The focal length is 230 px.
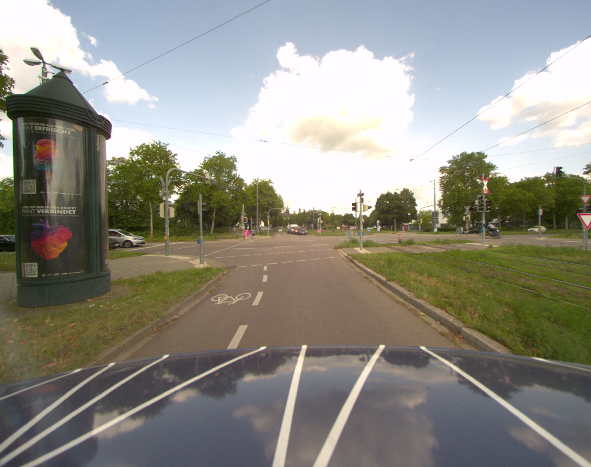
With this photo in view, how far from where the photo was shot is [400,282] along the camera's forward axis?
610 cm

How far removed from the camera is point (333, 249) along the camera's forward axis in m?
15.8

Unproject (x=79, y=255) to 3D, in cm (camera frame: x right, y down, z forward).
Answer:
(-485, 49, 540)

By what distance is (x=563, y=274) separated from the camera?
23.6 feet

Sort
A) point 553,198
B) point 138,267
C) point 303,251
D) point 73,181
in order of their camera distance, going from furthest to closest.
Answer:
point 553,198
point 303,251
point 138,267
point 73,181

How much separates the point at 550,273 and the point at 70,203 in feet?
45.0

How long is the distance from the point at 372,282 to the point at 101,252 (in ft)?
23.3

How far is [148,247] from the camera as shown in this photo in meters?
21.1

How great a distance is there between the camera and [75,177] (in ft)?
17.5

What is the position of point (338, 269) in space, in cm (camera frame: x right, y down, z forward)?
(168, 139, 876)

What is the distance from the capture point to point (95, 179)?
5.75 m

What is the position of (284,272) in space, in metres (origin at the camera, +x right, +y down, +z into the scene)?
(-0.41, 1.49, 8.93)

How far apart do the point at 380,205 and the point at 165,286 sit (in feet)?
229

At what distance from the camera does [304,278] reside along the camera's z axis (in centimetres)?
761

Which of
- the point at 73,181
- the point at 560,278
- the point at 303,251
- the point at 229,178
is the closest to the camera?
the point at 73,181

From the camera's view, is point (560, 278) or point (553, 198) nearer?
point (560, 278)

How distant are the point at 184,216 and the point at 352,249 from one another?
4270cm

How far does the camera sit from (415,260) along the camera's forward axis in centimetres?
1010

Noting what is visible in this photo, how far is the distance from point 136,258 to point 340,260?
1219cm

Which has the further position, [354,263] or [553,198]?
[553,198]

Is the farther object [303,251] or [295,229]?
[295,229]

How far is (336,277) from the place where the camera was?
7.51 metres

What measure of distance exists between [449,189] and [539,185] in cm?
2952
